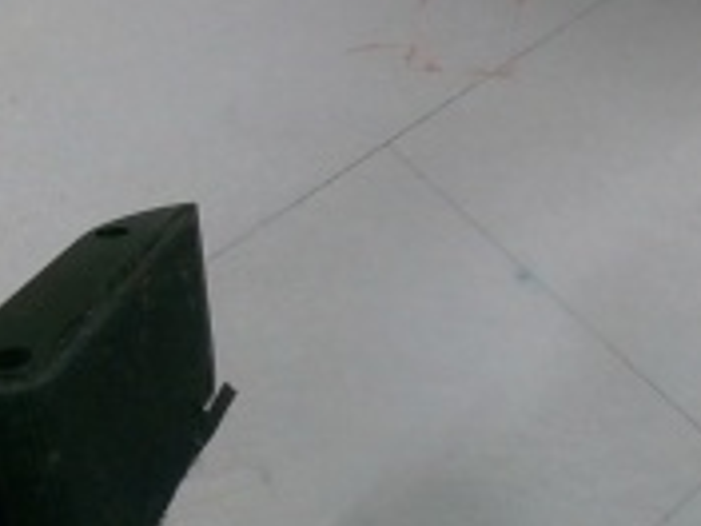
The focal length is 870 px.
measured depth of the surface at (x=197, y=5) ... 0.21 m
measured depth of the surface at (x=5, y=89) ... 0.20 m
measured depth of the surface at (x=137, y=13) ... 0.21 m
